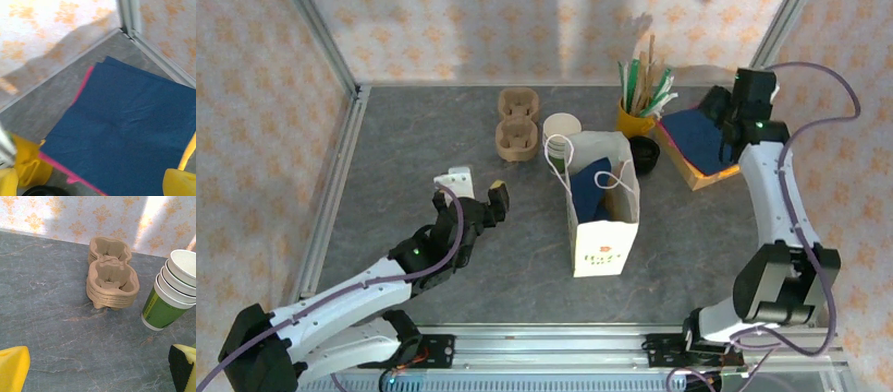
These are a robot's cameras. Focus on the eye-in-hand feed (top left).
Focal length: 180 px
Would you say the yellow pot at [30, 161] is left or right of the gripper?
left
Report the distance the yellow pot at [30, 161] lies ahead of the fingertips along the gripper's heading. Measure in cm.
15.6
